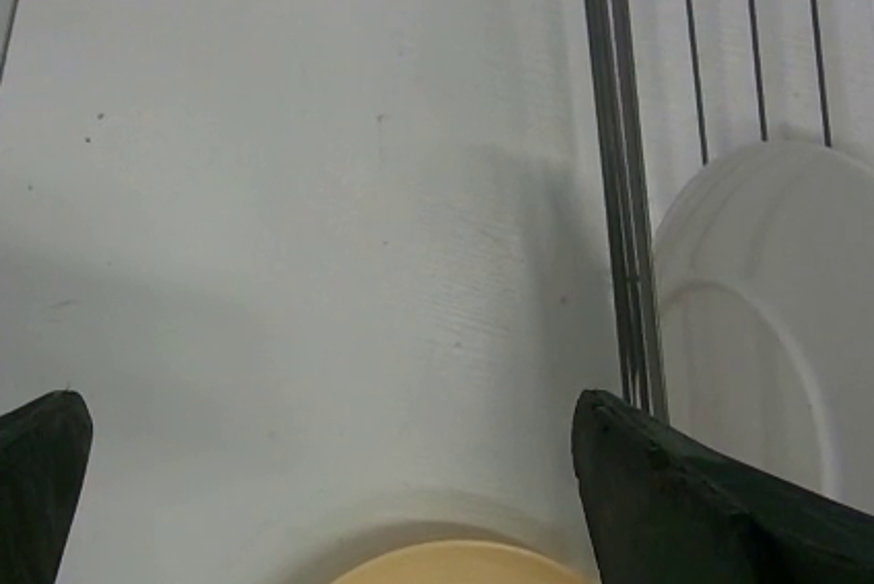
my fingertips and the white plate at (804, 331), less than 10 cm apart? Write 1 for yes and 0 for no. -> 0
